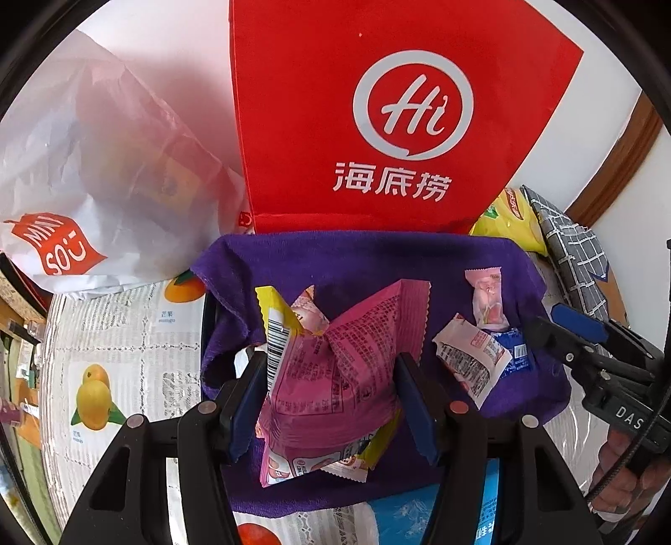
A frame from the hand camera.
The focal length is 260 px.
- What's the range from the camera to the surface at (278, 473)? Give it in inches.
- approx. 3.6 inches
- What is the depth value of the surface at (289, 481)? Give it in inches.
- approx. 5.5 inches
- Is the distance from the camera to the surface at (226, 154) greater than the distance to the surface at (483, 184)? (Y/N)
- Y
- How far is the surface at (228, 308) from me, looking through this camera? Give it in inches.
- approx. 7.3 inches
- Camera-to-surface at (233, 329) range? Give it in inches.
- approx. 7.2 inches
